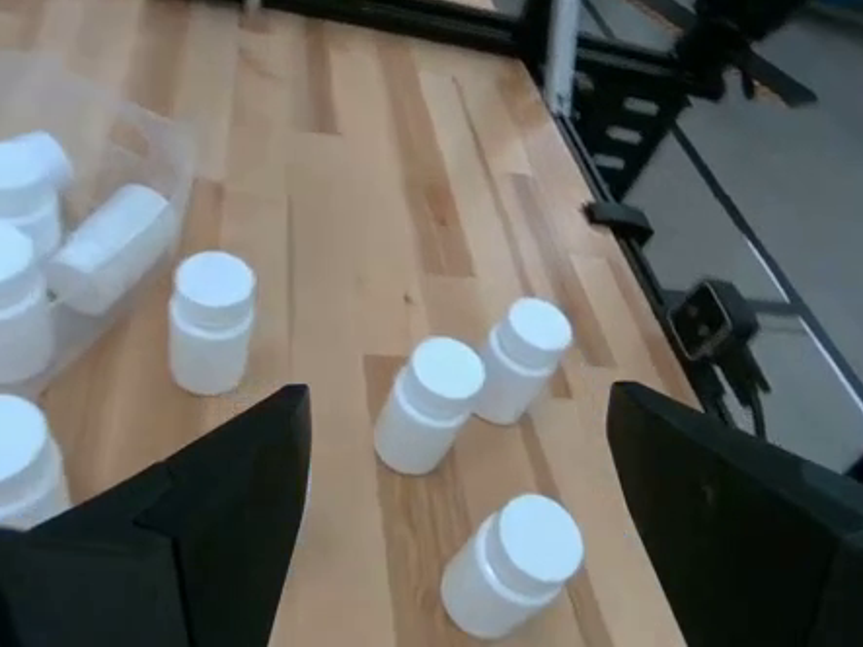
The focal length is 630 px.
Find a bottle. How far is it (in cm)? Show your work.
Location: (511, 570)
Edge pixels: (475, 532), (547, 604)
Apparent span = sqrt((547 - 475)**2 + (604 - 532)**2) = 102 px
Real span ~ 3.8 cm
Depth = focal length * real span / apparent span = 630 * 3.8 / 102 = 23.5 cm
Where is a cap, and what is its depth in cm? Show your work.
Location: (217, 283)
Edge pixels: (176, 289), (254, 289)
Apparent span = 254 - 176 = 78 px
Real span ~ 3.4 cm
Depth = focal length * real span / apparent span = 630 * 3.4 / 78 = 27.5 cm
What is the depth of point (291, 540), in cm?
9.3
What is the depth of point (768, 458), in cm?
7.5
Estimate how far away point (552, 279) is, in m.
0.474
